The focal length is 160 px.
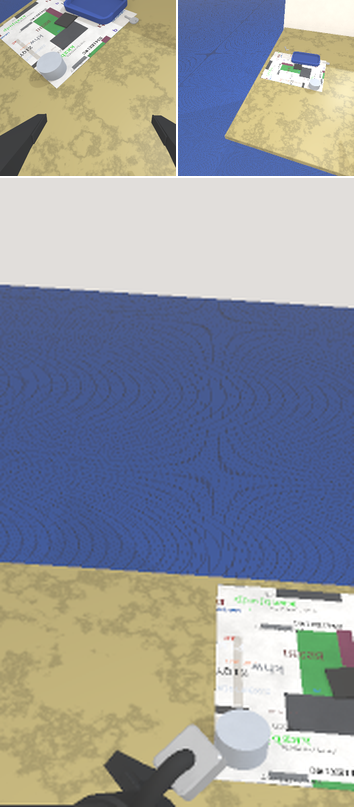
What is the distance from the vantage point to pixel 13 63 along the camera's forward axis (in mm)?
466

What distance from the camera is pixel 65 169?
0.951ft

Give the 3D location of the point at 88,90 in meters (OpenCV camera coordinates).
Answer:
(0.001, 0.005, 0.362)

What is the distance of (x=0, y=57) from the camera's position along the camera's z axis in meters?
0.494

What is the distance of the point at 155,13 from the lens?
0.433 meters

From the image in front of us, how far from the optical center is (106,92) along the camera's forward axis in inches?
13.66

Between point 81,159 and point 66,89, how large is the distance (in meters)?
0.155

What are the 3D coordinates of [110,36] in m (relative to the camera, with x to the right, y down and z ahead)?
(0.059, -0.136, 0.429)

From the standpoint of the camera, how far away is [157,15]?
427 mm

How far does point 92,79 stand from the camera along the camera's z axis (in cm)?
37.3

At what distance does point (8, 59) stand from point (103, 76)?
291mm

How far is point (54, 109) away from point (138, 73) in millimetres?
199

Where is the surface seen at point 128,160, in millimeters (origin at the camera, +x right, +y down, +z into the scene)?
(68, 121, 271)

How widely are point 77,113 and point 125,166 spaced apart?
0.441 feet

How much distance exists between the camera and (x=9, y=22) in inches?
22.82

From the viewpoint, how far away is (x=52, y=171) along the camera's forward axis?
294 mm

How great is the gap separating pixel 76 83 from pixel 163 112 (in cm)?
19.3

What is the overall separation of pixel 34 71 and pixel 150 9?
35.5 centimetres
